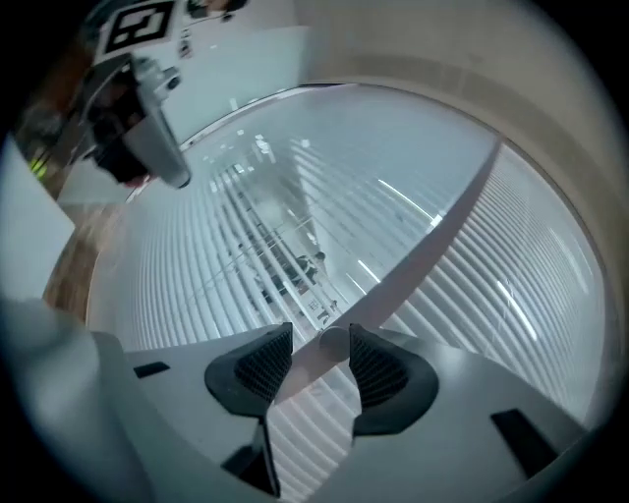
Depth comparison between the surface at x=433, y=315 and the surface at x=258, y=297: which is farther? The surface at x=258, y=297 is more distant.
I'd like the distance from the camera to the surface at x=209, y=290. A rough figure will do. 19 cm from the camera.
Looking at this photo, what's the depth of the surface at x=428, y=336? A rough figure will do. It's about 12 cm away.
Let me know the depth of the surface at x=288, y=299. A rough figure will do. 17 cm or so.
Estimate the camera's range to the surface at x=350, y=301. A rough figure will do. 16 cm, roughly.
